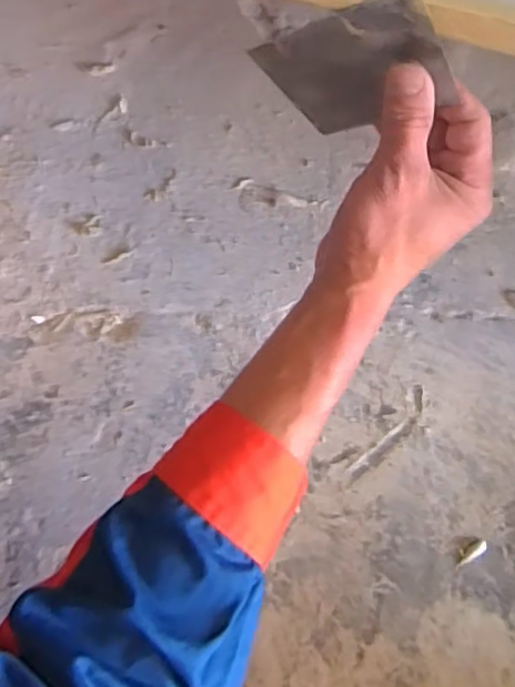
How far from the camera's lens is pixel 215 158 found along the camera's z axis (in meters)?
0.624

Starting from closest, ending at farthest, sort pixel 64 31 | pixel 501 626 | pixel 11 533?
1. pixel 501 626
2. pixel 11 533
3. pixel 64 31

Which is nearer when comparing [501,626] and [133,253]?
[501,626]

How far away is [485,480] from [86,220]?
41.9 centimetres

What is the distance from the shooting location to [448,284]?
22.84 inches

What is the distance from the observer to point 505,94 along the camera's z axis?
59.4 cm

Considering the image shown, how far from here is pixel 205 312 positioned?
0.603 meters

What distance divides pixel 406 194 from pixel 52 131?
436 mm

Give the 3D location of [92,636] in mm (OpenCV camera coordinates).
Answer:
(-73, 130, 340)

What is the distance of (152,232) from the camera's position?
62.2cm

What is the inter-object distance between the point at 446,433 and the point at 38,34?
1.814ft

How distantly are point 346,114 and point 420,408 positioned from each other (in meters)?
0.274

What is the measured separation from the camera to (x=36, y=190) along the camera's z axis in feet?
2.107

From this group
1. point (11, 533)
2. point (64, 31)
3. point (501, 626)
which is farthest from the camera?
point (64, 31)

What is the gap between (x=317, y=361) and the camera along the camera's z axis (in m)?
0.359

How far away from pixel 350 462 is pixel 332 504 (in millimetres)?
36

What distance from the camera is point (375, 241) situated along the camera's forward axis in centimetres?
34.4

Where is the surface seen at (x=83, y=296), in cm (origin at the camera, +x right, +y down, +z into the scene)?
(-15.2, -4.6, 61.8)

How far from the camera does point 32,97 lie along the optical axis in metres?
0.659

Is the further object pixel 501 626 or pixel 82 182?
pixel 82 182

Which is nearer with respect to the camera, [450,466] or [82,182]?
[450,466]

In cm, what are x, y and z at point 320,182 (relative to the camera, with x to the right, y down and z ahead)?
(5.9, -15.1, 60.7)

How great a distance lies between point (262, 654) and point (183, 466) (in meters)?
0.251
